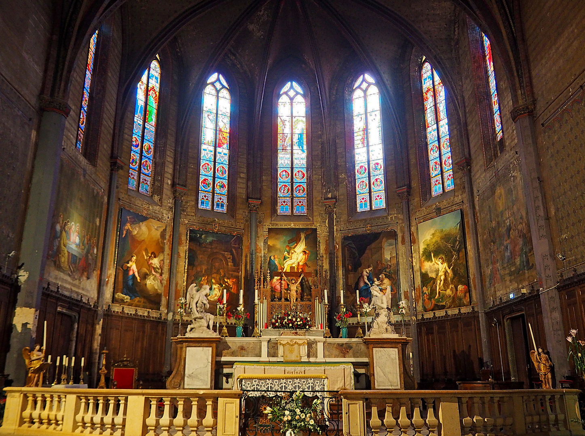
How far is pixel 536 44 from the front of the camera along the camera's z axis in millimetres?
15406

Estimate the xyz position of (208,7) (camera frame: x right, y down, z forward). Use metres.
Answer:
(-3.51, -8.78, 21.92)

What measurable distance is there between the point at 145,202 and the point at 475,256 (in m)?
12.8

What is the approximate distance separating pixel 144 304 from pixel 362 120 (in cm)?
1313

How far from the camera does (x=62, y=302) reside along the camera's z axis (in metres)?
15.6

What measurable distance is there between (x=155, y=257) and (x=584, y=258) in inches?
587

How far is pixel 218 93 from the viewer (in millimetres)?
25625

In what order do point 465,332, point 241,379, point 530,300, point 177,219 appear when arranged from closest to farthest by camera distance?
point 241,379, point 530,300, point 465,332, point 177,219

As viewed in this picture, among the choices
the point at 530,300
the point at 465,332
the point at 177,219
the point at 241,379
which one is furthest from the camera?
the point at 177,219

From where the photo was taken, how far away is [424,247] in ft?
69.1

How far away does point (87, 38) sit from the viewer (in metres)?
16.6

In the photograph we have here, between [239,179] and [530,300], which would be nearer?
[530,300]

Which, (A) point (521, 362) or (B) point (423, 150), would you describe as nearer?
(A) point (521, 362)

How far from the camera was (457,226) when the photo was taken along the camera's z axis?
19.8 metres

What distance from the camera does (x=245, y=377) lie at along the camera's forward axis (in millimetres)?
11766

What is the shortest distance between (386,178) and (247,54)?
30.5ft

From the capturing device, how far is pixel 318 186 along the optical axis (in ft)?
80.2

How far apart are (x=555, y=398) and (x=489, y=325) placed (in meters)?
9.56

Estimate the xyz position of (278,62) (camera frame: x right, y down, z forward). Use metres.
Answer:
(-0.71, -7.81, 26.33)

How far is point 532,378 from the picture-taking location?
49.4 feet

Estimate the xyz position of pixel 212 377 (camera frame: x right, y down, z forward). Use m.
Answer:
(-2.08, 4.15, 13.68)

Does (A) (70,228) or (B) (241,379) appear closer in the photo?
(B) (241,379)

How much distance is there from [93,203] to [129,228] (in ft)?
6.97
